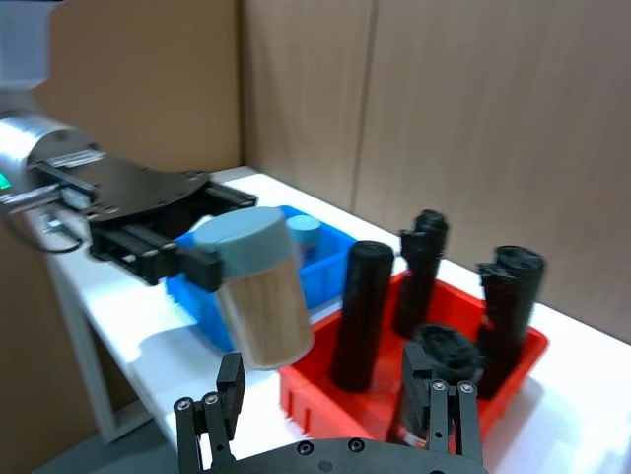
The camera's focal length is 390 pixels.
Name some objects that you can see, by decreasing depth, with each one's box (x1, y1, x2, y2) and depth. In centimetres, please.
- blue plastic bin: [166, 206, 355, 352], 51.0 cm
- black wrapped bottle: [392, 209, 449, 339], 42.2 cm
- black wrapped bottle: [478, 246, 545, 398], 34.6 cm
- black wrapped bottle: [330, 241, 394, 392], 33.7 cm
- red plastic bin: [280, 275, 548, 440], 30.7 cm
- black wrapped bottle: [386, 324, 481, 448], 23.6 cm

